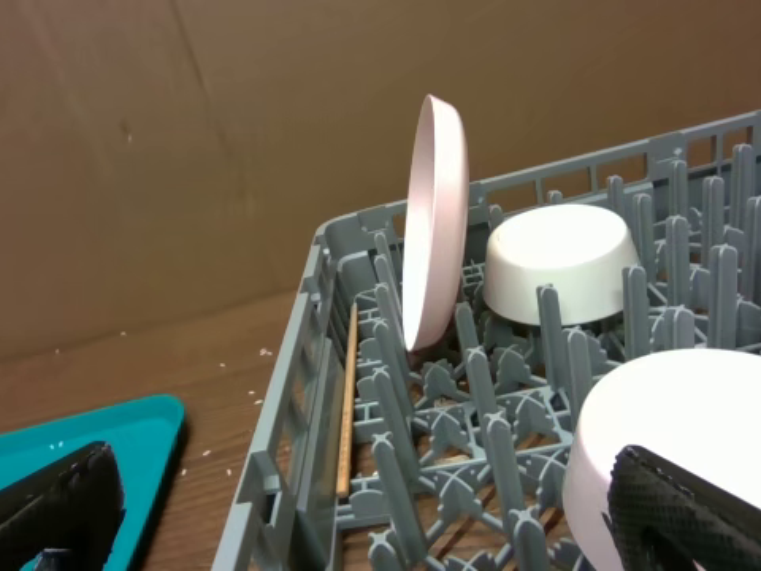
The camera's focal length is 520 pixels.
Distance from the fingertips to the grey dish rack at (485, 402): 20.0 cm.
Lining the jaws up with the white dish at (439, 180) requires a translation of 4.2 cm to the right and 0.3 cm up.
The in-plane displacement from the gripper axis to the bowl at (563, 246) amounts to 13.7 cm to the right and 5.4 cm down.
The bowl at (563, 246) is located 30.2 cm from the end effector's fingertips.
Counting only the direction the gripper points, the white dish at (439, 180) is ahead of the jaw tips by 22.0 cm.
